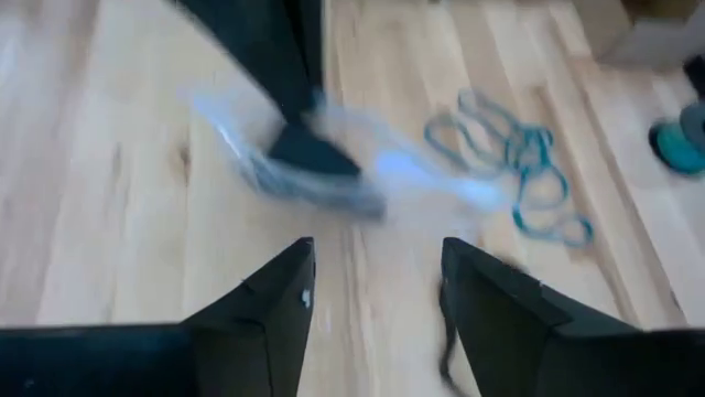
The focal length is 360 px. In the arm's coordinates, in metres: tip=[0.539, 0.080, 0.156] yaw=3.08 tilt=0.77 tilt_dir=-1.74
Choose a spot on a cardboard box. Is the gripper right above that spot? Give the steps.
Cardboard box: at (642, 32)
Where the gripper would land: (344, 311)
Offset right in the image: about 0.296 m
Offset up in the image: about 0.266 m
Image right, in the arm's axes = (cos(yaw), sin(yaw)) = (cos(3.08), sin(3.08)) = (-0.998, 0.062)
Image up, in the arm's axes = (-sin(yaw), cos(yaw)) = (-0.062, -0.998)
Move = offset right * image right + offset up * image up = 0.296 * (-0.998, 0.062) + 0.266 * (-0.062, -0.998) = (-0.312, -0.247) m
Goal = tip + move = (0.539, 0.080) + (-0.312, -0.247) = (0.227, -0.167) m
Distance to move = sqrt((-0.312)^2 + (-0.247)^2) = 0.398 m
Lined up (within 0.02 m)? 0.398 >= 0.02, so no
